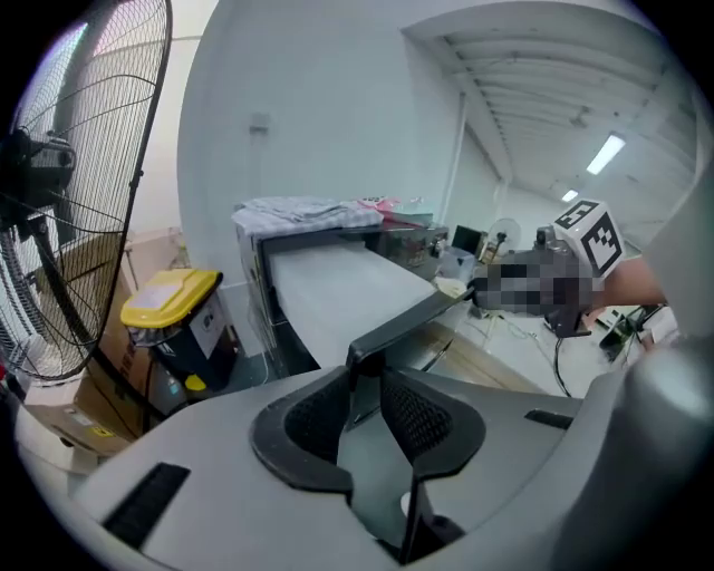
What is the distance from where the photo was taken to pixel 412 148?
3.828 feet

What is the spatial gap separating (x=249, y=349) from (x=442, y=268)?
1811 millimetres

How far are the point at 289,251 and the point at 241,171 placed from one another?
785 mm

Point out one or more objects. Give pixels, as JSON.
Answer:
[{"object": "yellow-lidded bin", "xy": [173, 294]}]

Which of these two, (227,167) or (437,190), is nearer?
(227,167)

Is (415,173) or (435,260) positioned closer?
(435,260)

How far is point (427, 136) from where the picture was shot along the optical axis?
3.933ft

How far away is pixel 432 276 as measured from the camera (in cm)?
59.2

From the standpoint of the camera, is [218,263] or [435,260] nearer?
[435,260]

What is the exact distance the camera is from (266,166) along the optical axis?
2.207 feet

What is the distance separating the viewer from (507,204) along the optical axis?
367.4 centimetres

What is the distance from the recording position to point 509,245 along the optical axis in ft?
9.380

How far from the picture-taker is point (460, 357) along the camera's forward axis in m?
1.377

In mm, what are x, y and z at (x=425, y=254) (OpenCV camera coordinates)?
(183, -88, 463)

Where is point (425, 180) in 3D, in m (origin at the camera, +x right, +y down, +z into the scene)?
(0.630, -1.043, 1.455)

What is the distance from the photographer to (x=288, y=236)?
20.1cm

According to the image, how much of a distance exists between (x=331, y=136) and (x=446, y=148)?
1443mm

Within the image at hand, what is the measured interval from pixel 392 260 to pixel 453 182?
2.104 m
